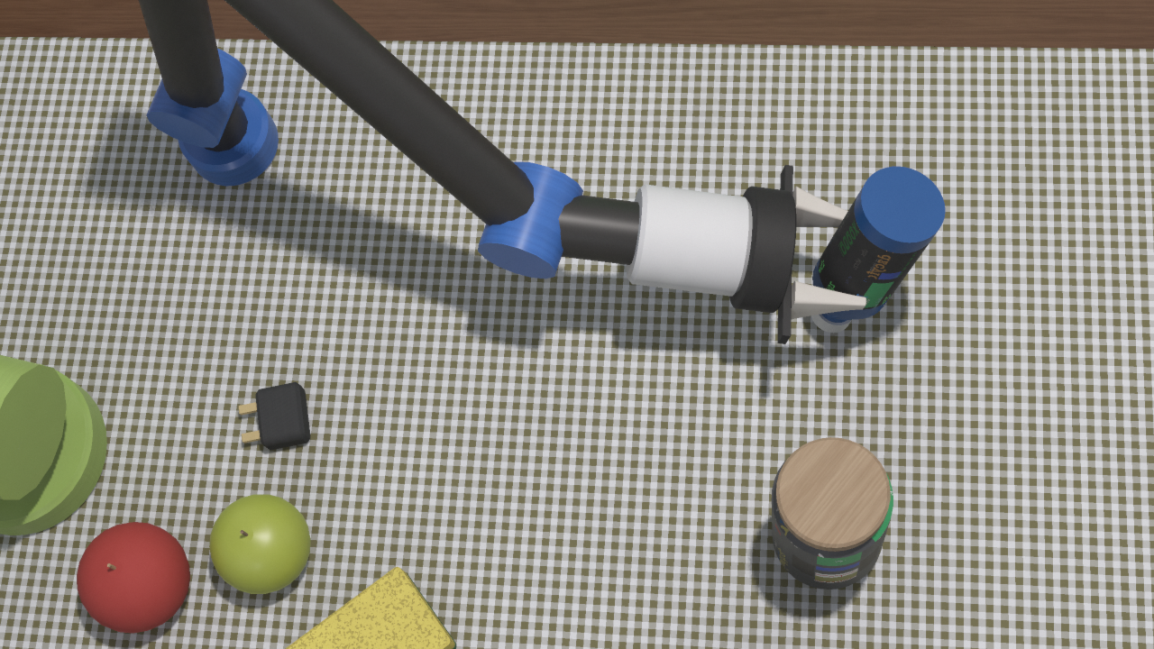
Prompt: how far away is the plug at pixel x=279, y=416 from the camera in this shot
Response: 1200 mm.

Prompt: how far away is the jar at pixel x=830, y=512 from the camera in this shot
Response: 1011 mm.

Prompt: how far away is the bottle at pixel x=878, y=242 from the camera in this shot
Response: 1039 mm.

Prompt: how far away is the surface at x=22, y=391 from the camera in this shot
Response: 1107 mm.

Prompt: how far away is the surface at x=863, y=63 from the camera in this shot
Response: 1261 mm.

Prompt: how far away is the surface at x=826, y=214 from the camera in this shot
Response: 1118 mm.

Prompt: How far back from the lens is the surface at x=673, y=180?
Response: 1248 mm.

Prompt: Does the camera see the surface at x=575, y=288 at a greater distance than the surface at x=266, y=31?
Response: Yes.

